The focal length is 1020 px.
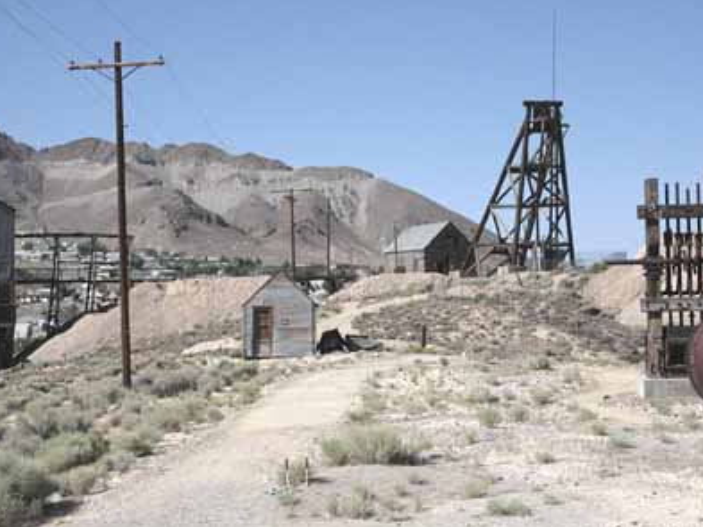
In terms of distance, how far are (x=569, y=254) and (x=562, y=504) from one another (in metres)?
40.1

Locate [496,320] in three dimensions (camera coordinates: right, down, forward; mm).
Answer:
(5546, 2191, 38885)

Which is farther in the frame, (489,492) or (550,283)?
(550,283)

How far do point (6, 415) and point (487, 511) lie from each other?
14174 mm

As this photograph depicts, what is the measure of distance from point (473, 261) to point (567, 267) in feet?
33.1

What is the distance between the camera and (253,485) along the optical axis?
39.3ft

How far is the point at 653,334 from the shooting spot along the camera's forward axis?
1820 cm

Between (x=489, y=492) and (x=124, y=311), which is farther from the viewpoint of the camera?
(x=124, y=311)

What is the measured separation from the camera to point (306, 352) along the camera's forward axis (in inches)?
1256

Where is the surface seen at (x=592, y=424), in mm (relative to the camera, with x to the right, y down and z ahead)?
(3627, 2418, 15247)

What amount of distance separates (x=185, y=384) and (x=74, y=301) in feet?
151

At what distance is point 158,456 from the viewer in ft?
49.4

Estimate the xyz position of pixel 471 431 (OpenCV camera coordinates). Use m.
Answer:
(1.76, 2.47, 14.93)

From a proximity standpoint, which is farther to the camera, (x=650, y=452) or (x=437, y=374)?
(x=437, y=374)

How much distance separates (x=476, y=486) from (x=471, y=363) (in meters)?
17.2

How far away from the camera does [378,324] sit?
1615 inches

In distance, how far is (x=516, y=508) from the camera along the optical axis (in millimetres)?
9665

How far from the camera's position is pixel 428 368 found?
2626 centimetres

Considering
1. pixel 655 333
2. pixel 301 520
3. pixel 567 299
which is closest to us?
pixel 301 520

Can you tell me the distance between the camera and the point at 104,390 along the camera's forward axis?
23008mm

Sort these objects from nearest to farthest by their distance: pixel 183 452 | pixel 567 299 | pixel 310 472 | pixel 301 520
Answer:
pixel 301 520
pixel 310 472
pixel 183 452
pixel 567 299

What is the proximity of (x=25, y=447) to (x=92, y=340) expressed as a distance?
35.2 m

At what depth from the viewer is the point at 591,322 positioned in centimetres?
3801
